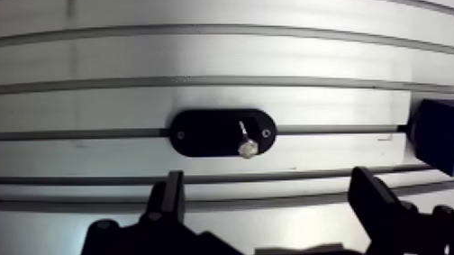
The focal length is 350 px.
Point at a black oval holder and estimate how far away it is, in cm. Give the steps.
Pixel: (222, 133)
Edge pixels: (167, 132), (277, 133)
Apparent size = √((277 − 167)² + (133 − 132)²) = 110 px
Physical size ≈ 10.8 cm
Depth = focal length × physical size ÷ apparent size = 350 × 10.8 ÷ 110 = 34.4 cm
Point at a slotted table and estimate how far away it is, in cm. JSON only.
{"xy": [187, 56], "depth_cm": 31.9}
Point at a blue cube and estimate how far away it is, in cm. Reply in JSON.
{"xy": [449, 136], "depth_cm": 30.5}
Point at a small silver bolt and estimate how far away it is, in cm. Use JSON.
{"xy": [245, 144], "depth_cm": 29.3}
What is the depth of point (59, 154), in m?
0.331
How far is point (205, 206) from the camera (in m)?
0.353
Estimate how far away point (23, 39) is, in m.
0.304
